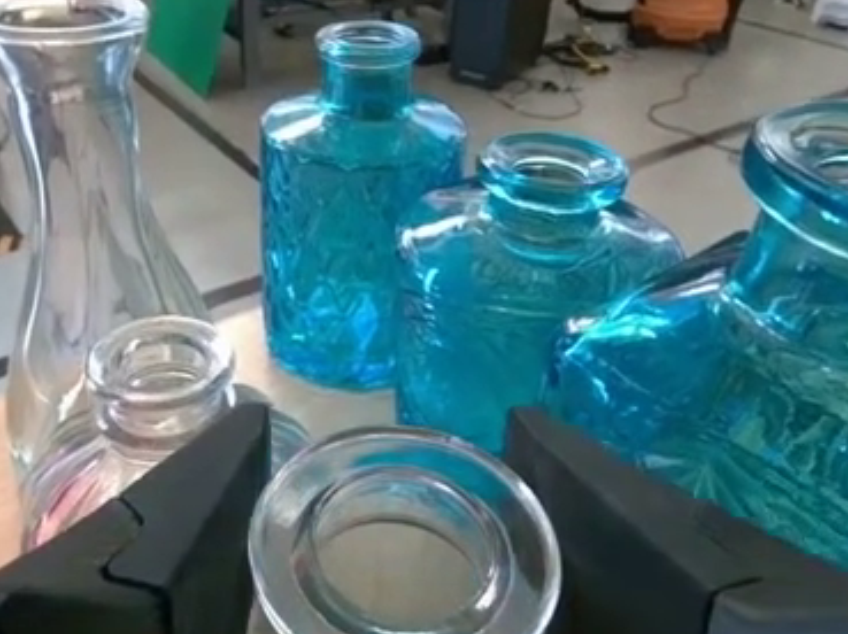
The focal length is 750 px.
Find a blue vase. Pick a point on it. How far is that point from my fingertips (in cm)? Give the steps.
Where the fingertips would meet: pixel (400, 442), depth ≈ 11.0 cm
Blue vase: pixel (359, 141), depth ≈ 20.9 cm
Forward = object depth - fingertip depth = 20.9 - 11.0 = 9.9 cm
Right of the fingertips ≈ -0.2 cm
Down from the fingertips ≈ -6.7 cm
Distance = √(forward² + right² + down²) = √(9.9² + (-0.2)² + (-6.7)²) = 12.0 cm
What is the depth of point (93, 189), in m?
0.161
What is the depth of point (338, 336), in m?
0.234
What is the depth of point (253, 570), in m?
0.083
